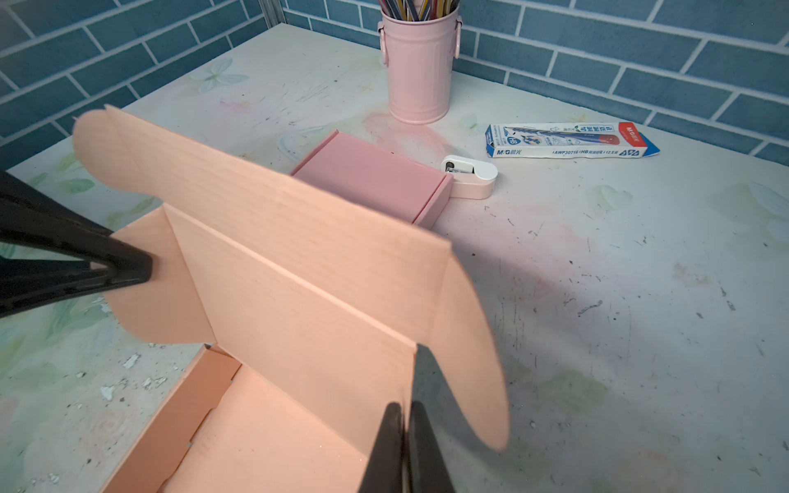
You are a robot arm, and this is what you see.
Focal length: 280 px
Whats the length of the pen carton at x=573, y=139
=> It comes to about 19.8 cm.
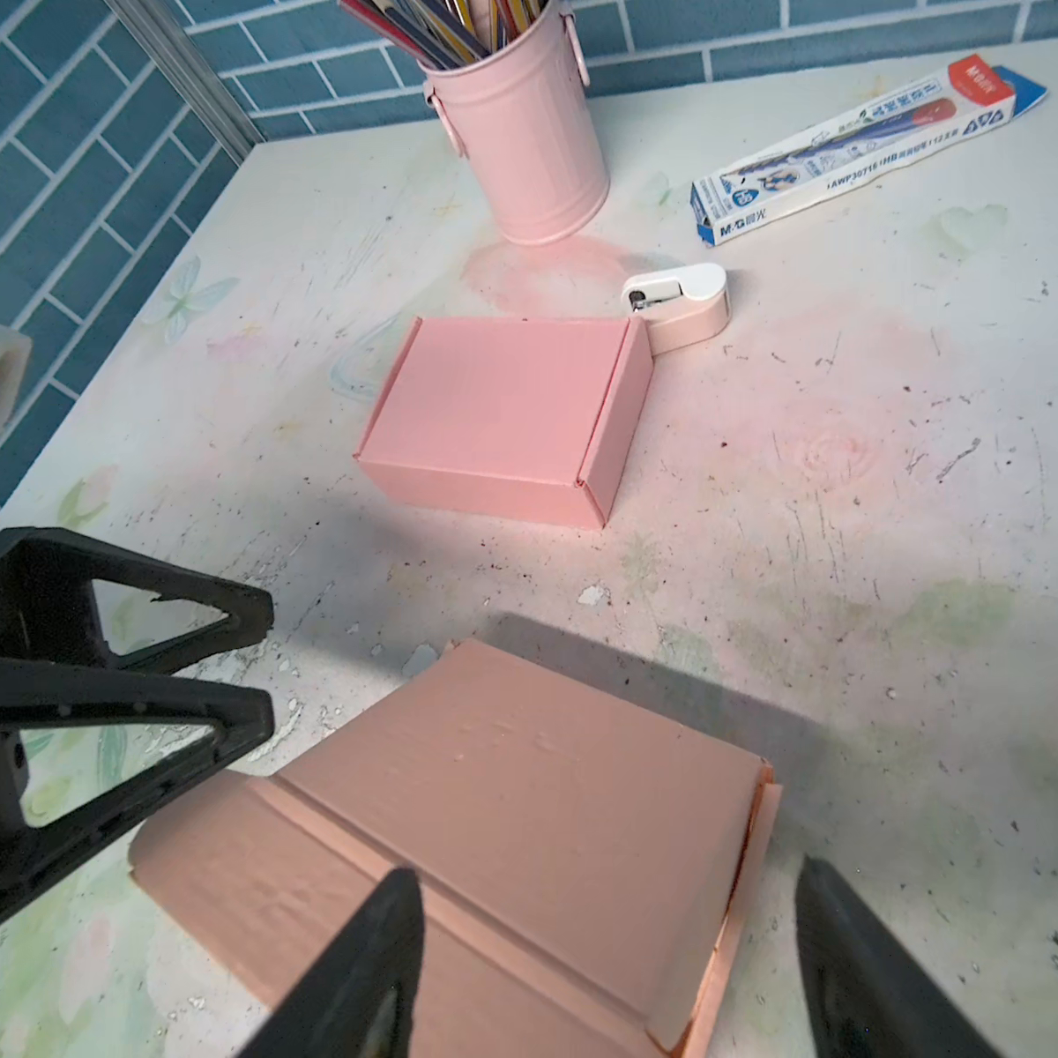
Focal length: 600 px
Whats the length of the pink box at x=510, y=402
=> It comes to about 15.7 cm.
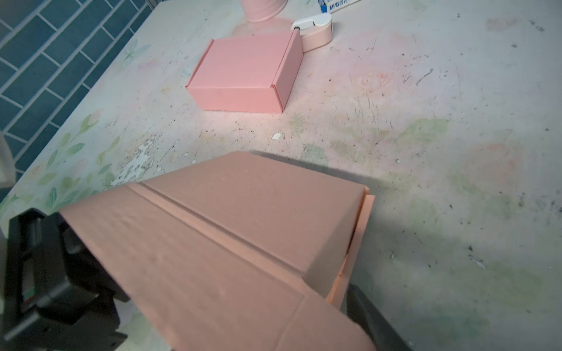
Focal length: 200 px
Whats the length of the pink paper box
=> It comes to about 16.8 cm.
